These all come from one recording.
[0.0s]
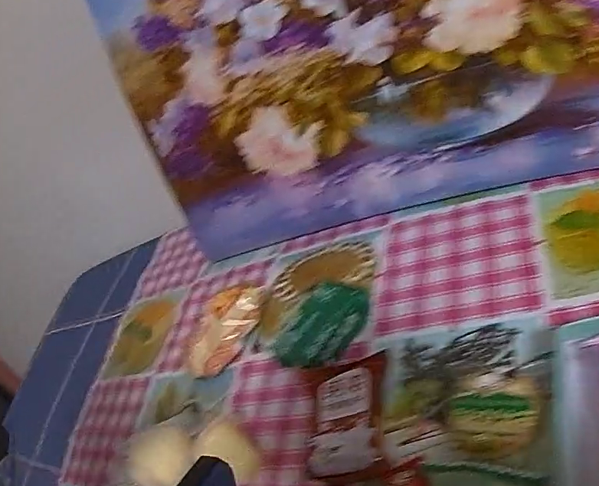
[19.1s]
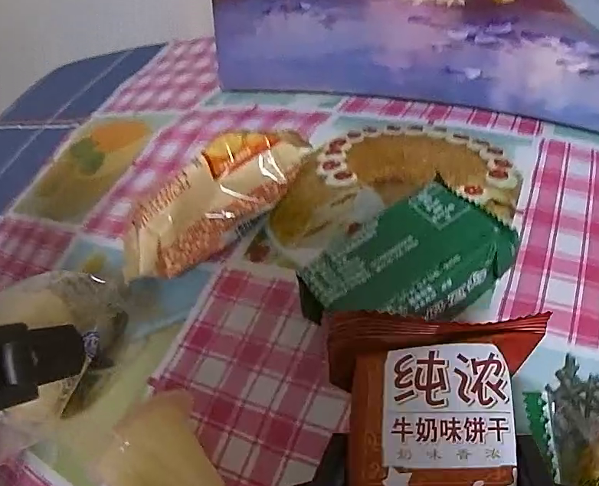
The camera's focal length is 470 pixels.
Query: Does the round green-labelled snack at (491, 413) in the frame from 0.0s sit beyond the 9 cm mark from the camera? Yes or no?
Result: Yes.
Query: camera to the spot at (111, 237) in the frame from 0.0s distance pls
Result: Roughly 76.0 cm.
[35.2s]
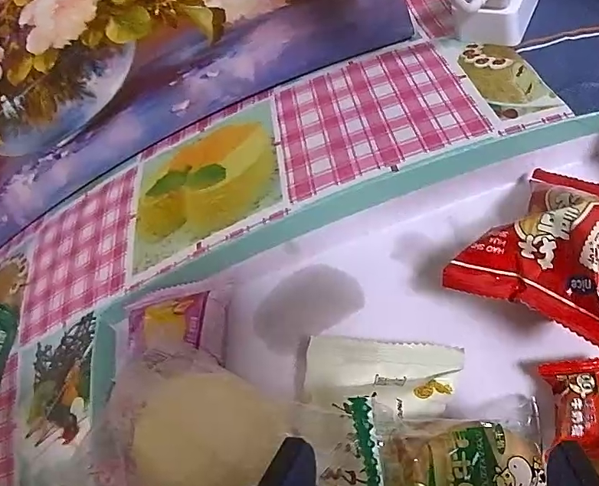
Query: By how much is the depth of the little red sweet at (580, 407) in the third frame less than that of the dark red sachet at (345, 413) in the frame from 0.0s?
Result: 12.7 cm.
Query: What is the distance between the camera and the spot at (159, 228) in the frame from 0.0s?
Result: Roughly 70.8 cm.
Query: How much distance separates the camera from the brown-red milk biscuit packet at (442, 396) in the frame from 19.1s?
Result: Roughly 10.1 cm.
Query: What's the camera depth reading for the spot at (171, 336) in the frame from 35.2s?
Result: Roughly 20.7 cm.
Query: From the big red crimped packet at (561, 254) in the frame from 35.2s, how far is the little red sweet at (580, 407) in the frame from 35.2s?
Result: Roughly 5.6 cm.
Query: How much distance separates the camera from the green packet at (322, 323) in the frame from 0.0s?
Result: Roughly 32.9 cm.
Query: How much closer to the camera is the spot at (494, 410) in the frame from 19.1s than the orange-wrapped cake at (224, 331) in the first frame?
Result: 29.6 cm.
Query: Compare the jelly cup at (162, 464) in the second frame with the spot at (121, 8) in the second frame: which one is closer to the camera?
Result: The jelly cup at (162, 464) in the second frame.
